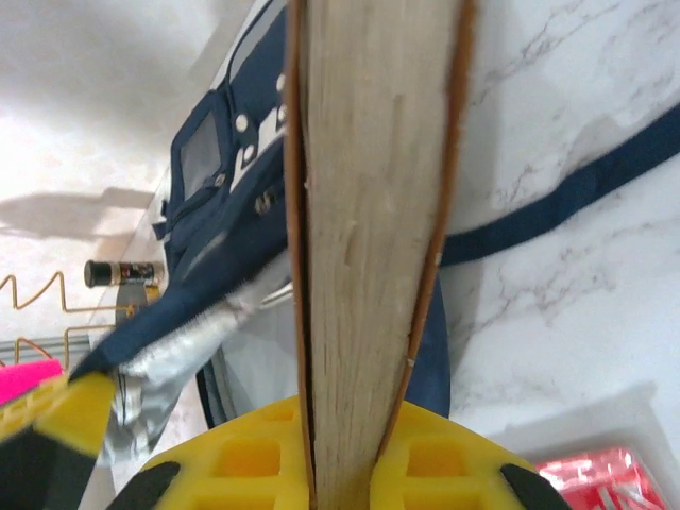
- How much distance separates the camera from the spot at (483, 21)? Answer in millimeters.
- 305mm
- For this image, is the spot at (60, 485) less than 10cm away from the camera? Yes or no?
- no
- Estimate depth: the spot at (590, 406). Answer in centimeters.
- 24.8cm
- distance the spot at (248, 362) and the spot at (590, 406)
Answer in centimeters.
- 34.7cm
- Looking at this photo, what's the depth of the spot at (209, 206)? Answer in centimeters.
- 44.6cm
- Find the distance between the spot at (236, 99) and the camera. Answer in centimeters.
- 42.3cm
